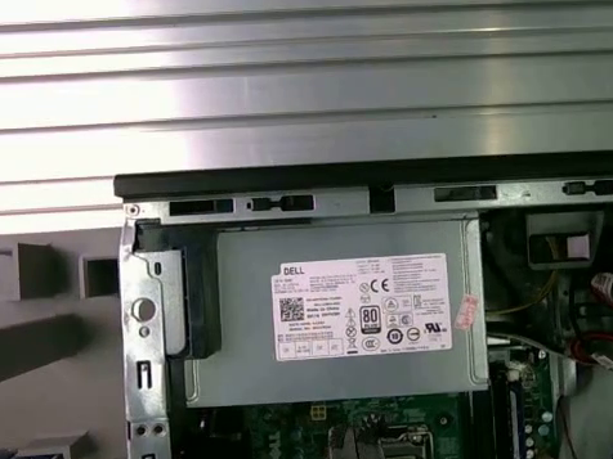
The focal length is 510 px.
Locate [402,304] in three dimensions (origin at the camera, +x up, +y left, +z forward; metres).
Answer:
(-0.033, -0.042, 0.222)

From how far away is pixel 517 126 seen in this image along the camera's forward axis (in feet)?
1.271

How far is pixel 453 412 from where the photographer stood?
1.168 ft

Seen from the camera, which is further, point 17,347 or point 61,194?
point 61,194

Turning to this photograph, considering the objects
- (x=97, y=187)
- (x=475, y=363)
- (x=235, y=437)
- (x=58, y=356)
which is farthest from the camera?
(x=97, y=187)

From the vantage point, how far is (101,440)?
1.212 ft

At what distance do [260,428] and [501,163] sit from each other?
0.820ft

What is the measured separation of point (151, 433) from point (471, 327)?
14.3 cm

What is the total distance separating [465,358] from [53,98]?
0.351m

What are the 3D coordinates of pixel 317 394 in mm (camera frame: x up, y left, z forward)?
(-72, -5, 220)

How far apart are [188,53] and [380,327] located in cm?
27.6

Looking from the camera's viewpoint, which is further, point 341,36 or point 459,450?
point 341,36

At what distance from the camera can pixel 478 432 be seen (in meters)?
0.351

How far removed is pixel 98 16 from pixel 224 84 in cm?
11.0

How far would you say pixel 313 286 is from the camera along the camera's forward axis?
0.731ft

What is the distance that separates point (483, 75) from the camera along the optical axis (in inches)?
15.37

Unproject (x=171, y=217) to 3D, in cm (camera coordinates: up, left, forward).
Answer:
(0.5, 5.6, 21.6)

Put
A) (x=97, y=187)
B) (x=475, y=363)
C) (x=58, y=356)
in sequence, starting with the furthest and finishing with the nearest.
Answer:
(x=97, y=187), (x=58, y=356), (x=475, y=363)

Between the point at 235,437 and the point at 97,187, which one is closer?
the point at 235,437

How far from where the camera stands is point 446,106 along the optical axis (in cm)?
38.9

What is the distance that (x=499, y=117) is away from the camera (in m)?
0.388

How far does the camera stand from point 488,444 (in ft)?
1.140

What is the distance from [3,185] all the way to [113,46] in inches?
5.28
